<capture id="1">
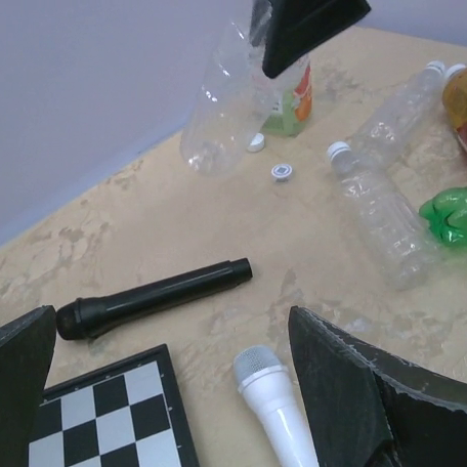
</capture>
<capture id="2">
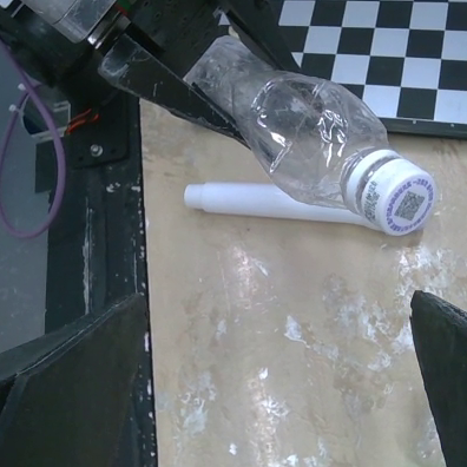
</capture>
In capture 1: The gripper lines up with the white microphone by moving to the right.
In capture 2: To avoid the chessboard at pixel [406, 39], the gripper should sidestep left.
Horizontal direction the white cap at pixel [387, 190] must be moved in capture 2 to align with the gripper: left.
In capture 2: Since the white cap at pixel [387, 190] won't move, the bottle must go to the right in the image to meet it.
